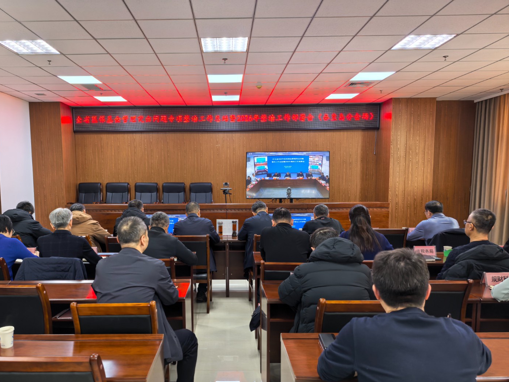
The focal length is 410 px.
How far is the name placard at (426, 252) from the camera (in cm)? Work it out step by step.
Edge pixels: (413, 250), (436, 251)
Physical size ≈ 23.4 cm
Apparent size = √((436 − 413)² + (251 − 250)²) = 23 px
Depth = focal length × physical size ÷ apparent size = 410 × 23.4 ÷ 23 = 417.1 cm
